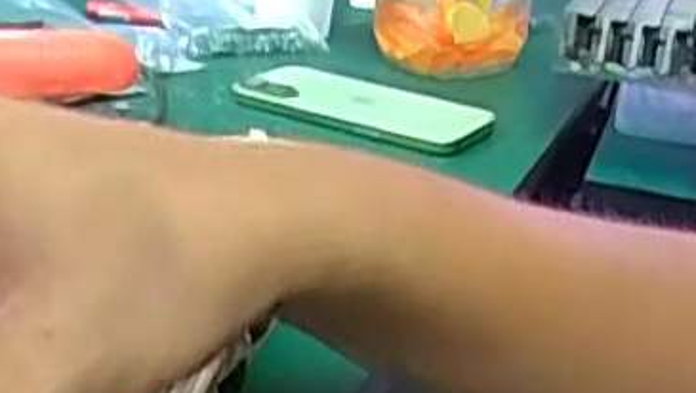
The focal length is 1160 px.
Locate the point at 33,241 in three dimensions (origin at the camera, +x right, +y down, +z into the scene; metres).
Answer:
(-0.061, 0.008, 0.234)

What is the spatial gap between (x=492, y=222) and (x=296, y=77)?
423mm

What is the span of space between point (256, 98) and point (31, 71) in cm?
14.4

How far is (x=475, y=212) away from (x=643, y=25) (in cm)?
35.0

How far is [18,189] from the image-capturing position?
0.23 meters

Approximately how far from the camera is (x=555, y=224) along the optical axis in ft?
1.09

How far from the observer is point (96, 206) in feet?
0.78

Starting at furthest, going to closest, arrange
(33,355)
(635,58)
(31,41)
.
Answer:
1. (635,58)
2. (31,41)
3. (33,355)

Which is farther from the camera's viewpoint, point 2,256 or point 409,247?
point 409,247

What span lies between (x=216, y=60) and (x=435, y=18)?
15.0cm

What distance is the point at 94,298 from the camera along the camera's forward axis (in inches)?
9.32

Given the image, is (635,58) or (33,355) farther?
(635,58)

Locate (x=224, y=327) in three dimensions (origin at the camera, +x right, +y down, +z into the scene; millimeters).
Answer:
(-26, 28, 253)

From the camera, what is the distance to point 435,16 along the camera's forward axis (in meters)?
0.74

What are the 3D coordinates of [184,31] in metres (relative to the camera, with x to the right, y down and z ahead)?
(-0.109, -0.111, 0.785)

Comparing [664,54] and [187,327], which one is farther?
[664,54]

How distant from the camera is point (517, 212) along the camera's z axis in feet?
1.06

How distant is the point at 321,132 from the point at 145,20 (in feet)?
0.66

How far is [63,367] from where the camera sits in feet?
0.77

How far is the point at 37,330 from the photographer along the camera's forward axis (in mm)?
232

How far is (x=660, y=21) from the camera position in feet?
2.04

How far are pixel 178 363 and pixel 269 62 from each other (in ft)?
1.83

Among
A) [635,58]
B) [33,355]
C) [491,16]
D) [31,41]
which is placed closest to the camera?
[33,355]
